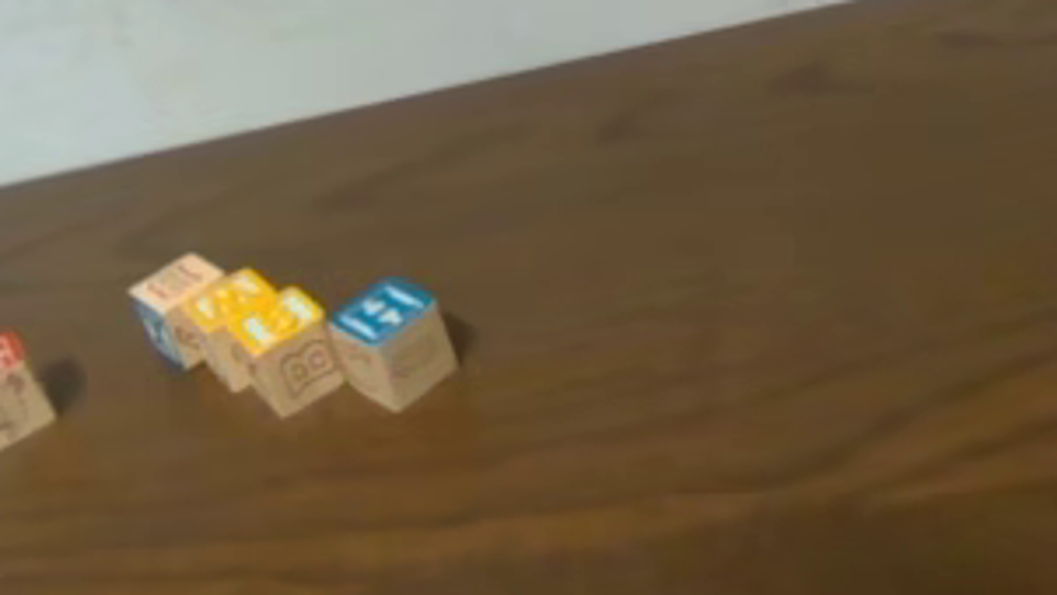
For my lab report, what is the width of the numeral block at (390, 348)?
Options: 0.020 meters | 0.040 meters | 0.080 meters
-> 0.040 meters
